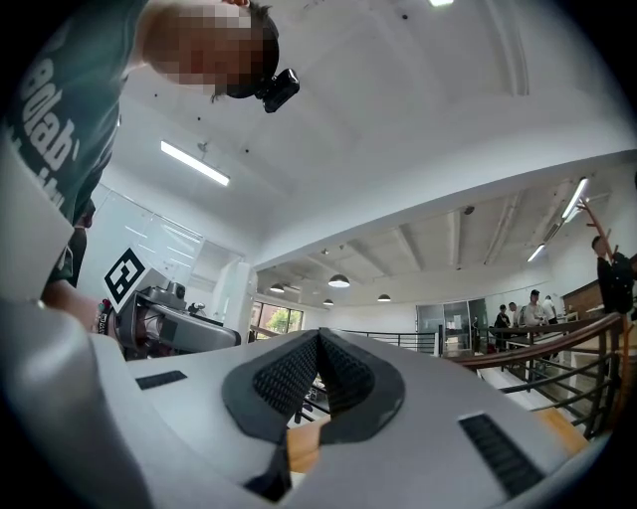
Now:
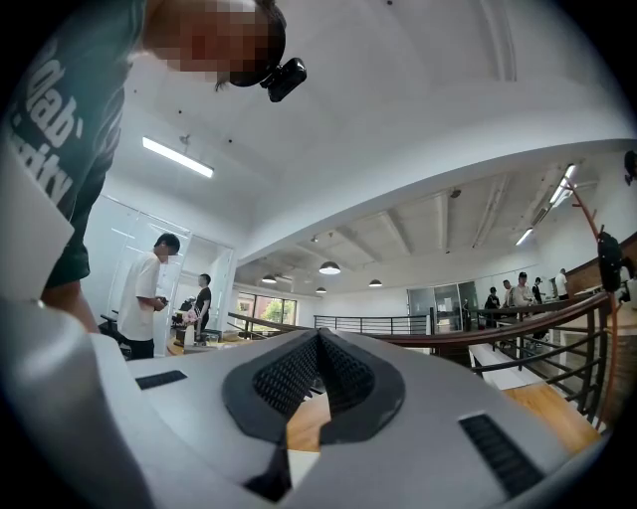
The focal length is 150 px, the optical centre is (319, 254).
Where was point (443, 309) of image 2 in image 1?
[452, 327]
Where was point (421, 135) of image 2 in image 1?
[436, 152]
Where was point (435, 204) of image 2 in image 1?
[447, 219]
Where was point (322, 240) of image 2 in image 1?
[333, 252]
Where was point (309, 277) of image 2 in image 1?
[317, 289]
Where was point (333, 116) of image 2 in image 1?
[349, 131]
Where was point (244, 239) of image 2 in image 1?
[256, 247]
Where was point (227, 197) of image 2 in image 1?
[241, 205]
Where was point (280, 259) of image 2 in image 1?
[289, 269]
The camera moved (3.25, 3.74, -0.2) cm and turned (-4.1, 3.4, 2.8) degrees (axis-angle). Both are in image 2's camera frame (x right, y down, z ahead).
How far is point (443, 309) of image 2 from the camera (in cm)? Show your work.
Same point in image 1: (452, 327)
Lens distortion: too large to triangulate
Depth ≈ 464.9 cm
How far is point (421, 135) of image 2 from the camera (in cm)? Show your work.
Same point in image 1: (436, 152)
Lens distortion: too large to triangulate
Depth ≈ 107.2 cm
